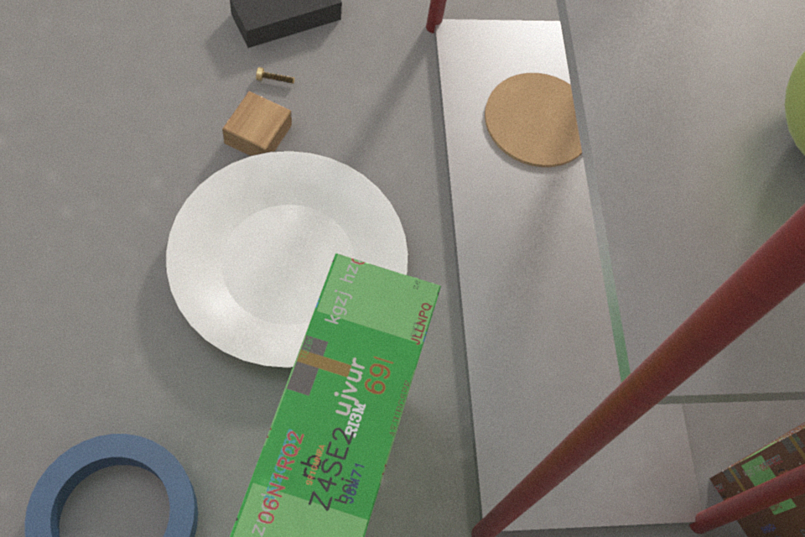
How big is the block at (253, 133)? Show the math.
Physical size ≈ 4.8 cm
Endpoints: (244, 153), (269, 100)
Apparent size = sqrt((269 - 244)^2 + (153 - 100)^2) = 59 px
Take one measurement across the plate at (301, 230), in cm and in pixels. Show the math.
Physical size ≈ 18.0 cm
Endpoints: (189, 321), (366, 178)
Apparent size = sqrt((366 - 189)^2 + (321 - 178)^2) = 228 px
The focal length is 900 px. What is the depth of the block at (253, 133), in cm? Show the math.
Distance = focal length * physical size / apparent size = 900 * 4.8 / 59 = 73.2 cm
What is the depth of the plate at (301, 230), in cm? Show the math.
Distance = focal length * physical size / apparent size = 900 * 18.0 / 228 = 71.1 cm
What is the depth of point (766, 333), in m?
0.353
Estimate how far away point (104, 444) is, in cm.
60.7
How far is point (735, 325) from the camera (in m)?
0.253
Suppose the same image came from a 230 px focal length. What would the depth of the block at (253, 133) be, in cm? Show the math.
Distance = focal length * physical size / apparent size = 230 * 4.8 / 59 = 18.7 cm
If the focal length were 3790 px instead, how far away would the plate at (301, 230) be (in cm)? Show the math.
Distance = focal length * physical size / apparent size = 3790 * 18.0 / 228 = 299.2 cm
